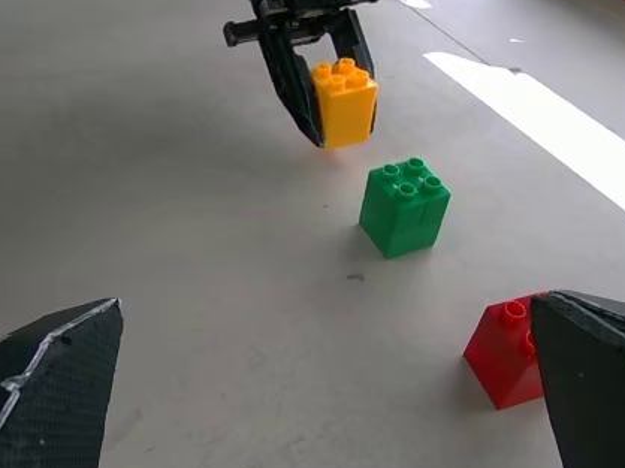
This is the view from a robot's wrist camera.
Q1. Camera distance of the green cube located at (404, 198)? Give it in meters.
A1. 0.281m, roughly.

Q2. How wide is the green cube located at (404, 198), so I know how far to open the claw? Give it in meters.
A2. Best guess: 0.049m.

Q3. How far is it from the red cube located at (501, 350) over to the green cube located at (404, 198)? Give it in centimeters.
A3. Just about 8.4cm.

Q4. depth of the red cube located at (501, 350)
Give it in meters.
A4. About 0.239m.

